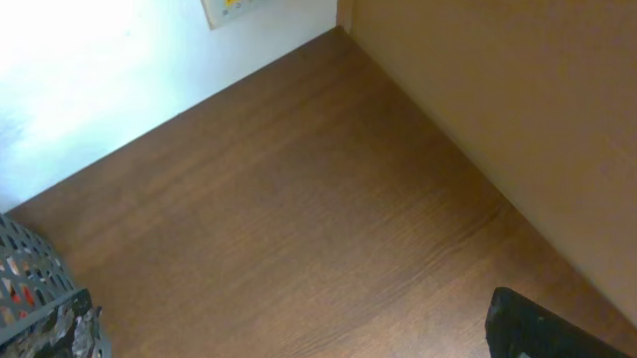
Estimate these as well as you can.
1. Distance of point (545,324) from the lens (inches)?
3.0 inches
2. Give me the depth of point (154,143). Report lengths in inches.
22.9 inches
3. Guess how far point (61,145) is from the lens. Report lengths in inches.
19.8 inches
